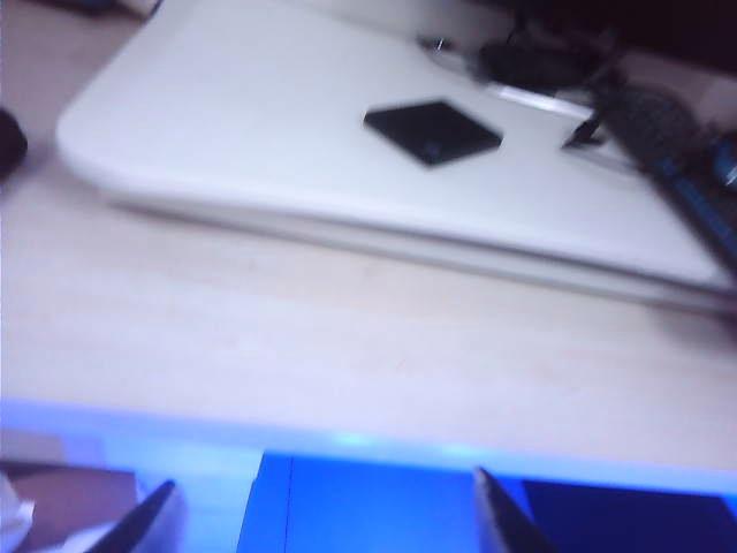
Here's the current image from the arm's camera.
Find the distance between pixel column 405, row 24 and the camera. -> 698 mm
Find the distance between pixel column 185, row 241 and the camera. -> 359 mm
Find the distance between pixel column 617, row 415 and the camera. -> 356 mm
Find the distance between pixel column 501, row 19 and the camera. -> 696 mm
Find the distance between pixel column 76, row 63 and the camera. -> 504 mm
